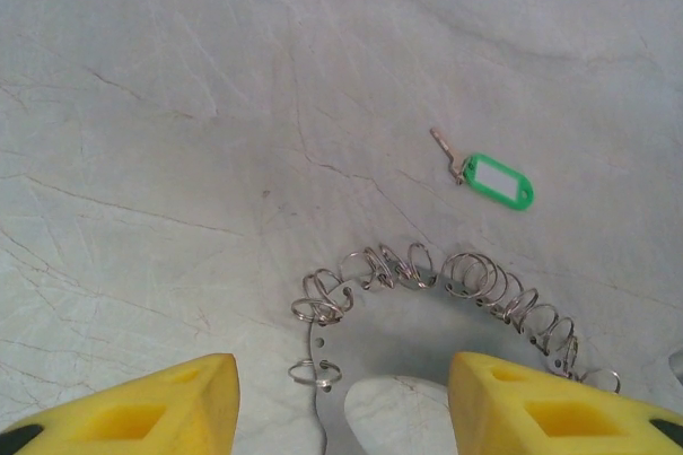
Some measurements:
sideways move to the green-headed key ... right: 8 centimeters
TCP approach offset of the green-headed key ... 16 centimeters
